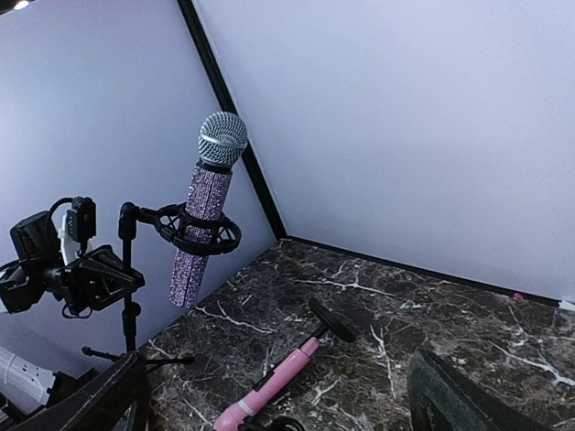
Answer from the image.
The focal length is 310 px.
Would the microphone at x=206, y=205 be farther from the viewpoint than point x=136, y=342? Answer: No
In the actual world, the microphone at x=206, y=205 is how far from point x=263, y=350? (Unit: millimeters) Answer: 410 mm
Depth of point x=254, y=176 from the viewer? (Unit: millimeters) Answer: 951 mm
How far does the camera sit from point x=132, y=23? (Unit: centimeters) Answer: 65.4 cm
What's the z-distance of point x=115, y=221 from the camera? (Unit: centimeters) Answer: 71.3 cm
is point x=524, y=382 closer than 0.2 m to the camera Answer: No
